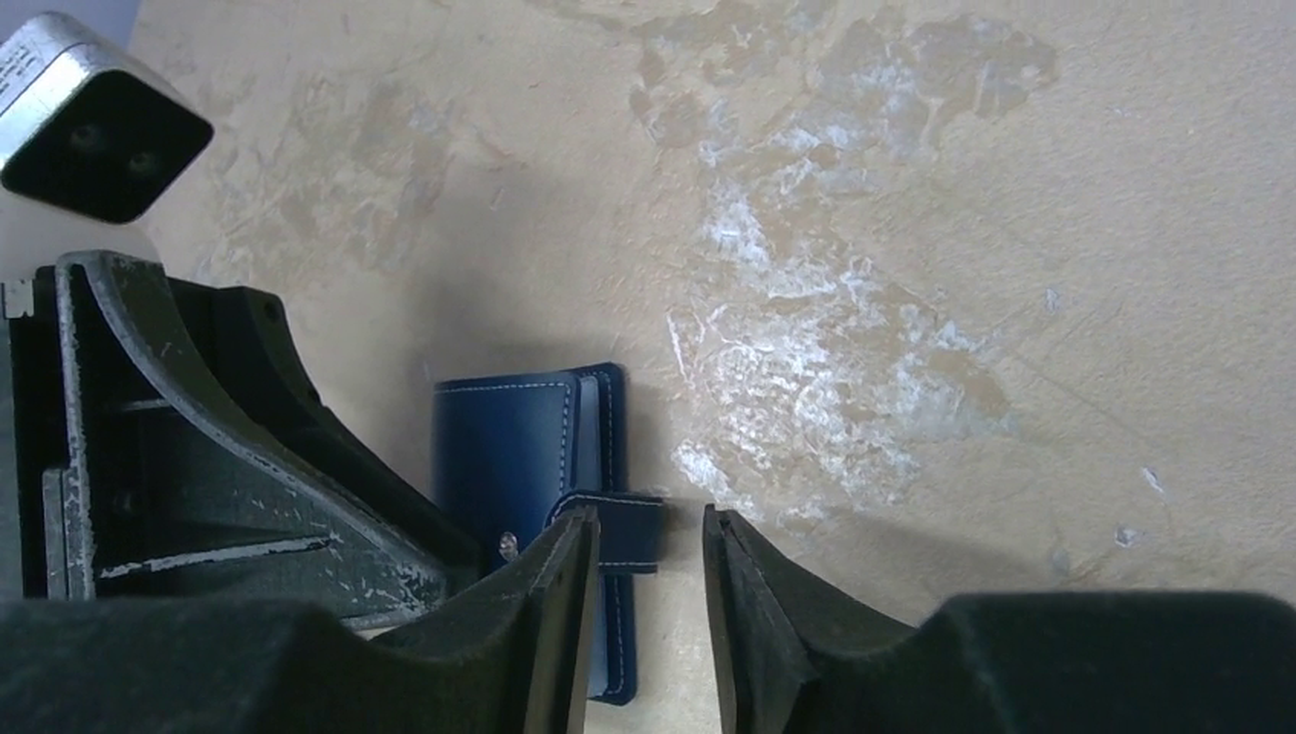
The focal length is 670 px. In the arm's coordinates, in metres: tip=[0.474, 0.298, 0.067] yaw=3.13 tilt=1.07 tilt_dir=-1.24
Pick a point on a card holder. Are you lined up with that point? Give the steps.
Card holder: at (528, 428)
Where the gripper would land if it went straight down: (742, 490)
Error right in the image ≈ -0.060 m
Error up in the image ≈ 0.018 m
Image right, in the arm's axes = (cos(yaw), sin(yaw)) = (cos(3.13), sin(3.13)) = (-1.000, 0.012)
Image up, in the arm's axes = (-sin(yaw), cos(yaw)) = (-0.012, -1.000)
Move = error right × image right + error up × image up = -0.060 × (-1.000, 0.012) + 0.018 × (-0.012, -1.000) = (0.060, -0.019) m
Goal = tip + move = (0.474, 0.298) + (0.060, -0.019) = (0.534, 0.279) m
Distance to move = √(0.060² + (-0.019)²) = 0.063 m
Lined up (within 0.02 m)? 0.063 ≥ 0.02, so no
